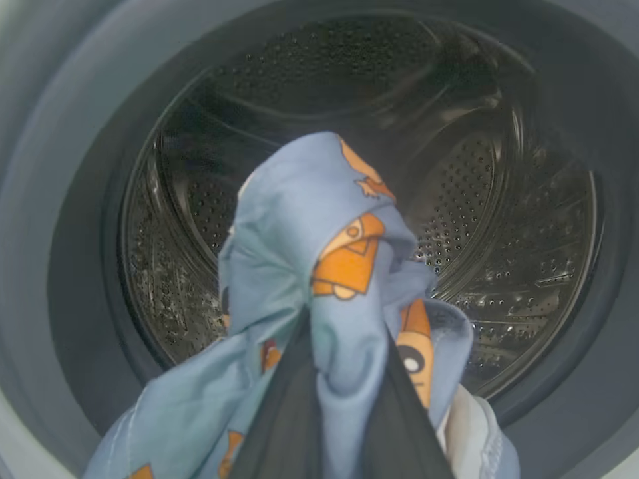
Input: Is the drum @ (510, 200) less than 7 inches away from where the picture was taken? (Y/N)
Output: N
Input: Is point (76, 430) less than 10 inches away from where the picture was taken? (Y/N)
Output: Y
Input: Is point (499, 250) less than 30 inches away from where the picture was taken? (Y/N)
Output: Y
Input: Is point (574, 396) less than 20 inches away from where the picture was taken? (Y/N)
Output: Y
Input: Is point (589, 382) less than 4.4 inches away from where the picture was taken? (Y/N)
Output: N
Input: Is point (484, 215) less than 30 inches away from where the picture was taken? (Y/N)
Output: Y
